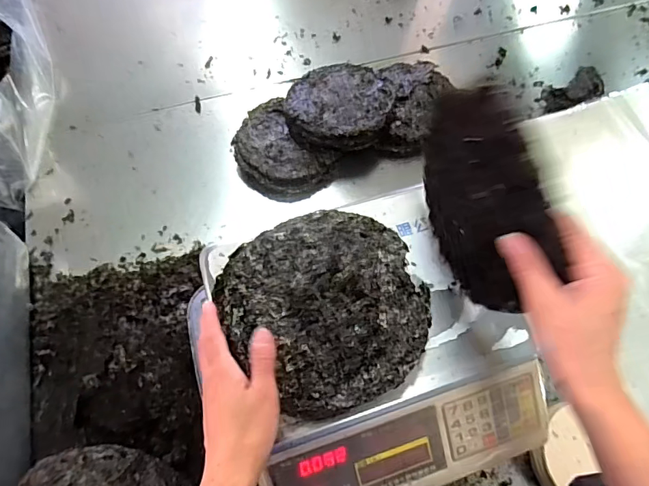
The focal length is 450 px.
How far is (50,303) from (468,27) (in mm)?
1069

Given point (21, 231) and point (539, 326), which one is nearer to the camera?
point (539, 326)

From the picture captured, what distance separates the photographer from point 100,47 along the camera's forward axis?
1062mm

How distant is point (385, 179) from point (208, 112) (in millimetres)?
408

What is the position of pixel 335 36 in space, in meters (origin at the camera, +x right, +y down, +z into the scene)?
(0.027, -0.490, 1.056)

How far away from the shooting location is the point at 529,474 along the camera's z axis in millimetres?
666

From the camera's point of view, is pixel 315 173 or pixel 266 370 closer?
pixel 266 370

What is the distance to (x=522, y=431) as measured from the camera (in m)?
0.509

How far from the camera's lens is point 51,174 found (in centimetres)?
90.6

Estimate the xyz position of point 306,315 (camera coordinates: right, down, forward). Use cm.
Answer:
(-1.8, 7.3, 44.4)

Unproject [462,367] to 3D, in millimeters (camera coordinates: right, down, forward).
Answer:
(143, 130, 463)

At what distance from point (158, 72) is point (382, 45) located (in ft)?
1.722

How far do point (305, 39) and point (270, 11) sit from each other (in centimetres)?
13.6

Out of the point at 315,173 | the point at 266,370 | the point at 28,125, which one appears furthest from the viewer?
the point at 28,125

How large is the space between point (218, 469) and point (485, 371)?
280 mm

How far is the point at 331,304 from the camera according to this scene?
446mm

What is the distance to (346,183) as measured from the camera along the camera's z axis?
0.880m

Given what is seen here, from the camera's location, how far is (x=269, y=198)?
0.857m

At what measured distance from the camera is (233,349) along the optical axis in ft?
1.411

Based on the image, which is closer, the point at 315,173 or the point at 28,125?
the point at 315,173

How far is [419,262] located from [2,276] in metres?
0.645

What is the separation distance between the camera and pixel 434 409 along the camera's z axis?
1.554 ft

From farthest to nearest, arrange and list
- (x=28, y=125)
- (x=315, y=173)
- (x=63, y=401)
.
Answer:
1. (x=28, y=125)
2. (x=315, y=173)
3. (x=63, y=401)
